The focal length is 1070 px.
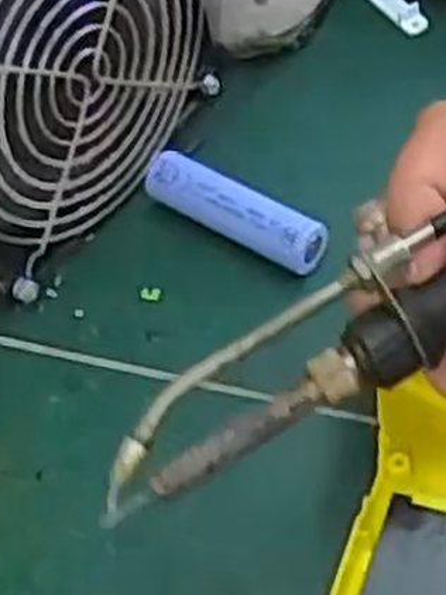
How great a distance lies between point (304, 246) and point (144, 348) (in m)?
0.06

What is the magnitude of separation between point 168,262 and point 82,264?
0.03 meters

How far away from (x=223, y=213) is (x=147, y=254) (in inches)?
1.22

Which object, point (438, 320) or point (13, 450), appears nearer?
point (438, 320)

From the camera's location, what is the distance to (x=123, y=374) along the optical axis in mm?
346

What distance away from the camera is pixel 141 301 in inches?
14.12

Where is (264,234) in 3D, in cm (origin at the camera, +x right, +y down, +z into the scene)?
(1.4, -2.1, 34.9)

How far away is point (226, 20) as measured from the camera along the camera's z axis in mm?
395

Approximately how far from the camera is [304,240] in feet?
1.13

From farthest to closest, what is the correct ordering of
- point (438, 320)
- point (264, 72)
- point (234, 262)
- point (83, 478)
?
point (264, 72), point (234, 262), point (83, 478), point (438, 320)

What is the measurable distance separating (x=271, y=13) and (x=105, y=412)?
0.533 ft

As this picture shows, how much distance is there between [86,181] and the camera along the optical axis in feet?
1.18

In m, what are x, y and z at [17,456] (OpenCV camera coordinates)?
(-0.062, 0.049, 0.337)

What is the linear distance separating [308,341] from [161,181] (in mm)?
77

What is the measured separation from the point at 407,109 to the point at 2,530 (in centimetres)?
22.0

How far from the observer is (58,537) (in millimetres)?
317

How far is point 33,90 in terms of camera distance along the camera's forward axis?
32.0 centimetres

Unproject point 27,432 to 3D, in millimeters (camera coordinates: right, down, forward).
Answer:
(-60, 42, 341)

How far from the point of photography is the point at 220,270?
14.17 inches

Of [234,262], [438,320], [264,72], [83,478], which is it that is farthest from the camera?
[264,72]

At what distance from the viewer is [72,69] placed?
33.1cm

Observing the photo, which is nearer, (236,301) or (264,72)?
(236,301)
